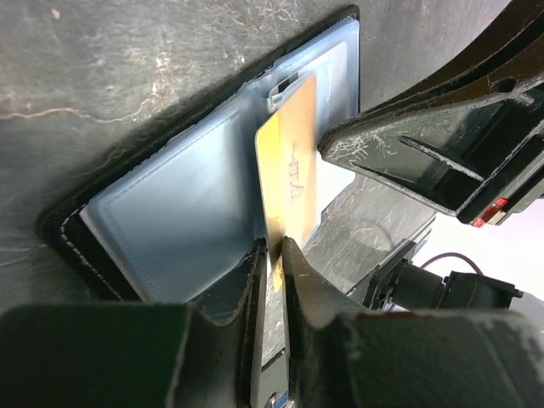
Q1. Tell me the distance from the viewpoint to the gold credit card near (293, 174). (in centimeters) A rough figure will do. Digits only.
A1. 14

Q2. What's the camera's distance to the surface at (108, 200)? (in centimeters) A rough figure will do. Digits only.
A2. 9

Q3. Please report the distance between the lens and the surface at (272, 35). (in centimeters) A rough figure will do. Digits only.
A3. 12

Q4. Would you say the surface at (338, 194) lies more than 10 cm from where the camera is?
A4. yes

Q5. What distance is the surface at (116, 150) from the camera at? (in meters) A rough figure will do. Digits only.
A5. 0.09

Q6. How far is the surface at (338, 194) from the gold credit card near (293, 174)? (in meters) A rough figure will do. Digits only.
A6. 0.09

